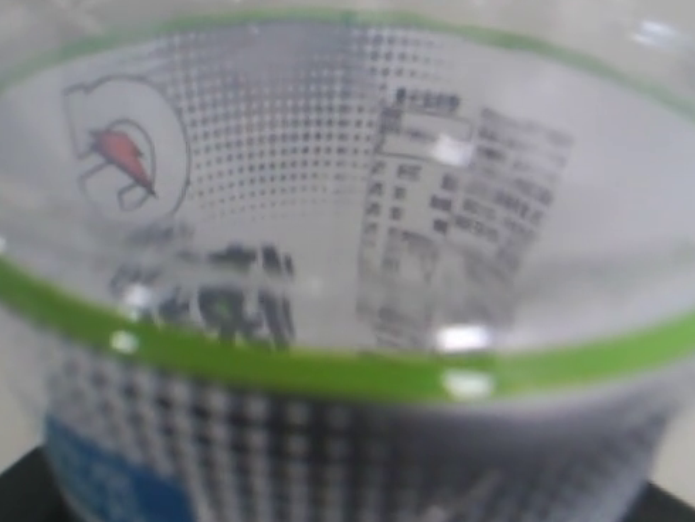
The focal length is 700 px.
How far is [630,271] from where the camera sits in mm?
233

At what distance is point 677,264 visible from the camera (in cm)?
23.6

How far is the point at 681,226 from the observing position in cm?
24.4

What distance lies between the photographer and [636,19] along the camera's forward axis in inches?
11.85

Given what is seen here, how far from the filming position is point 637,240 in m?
0.240

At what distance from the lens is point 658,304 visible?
0.227 m

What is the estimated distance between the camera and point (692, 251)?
0.786ft

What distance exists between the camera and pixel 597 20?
29.7 cm
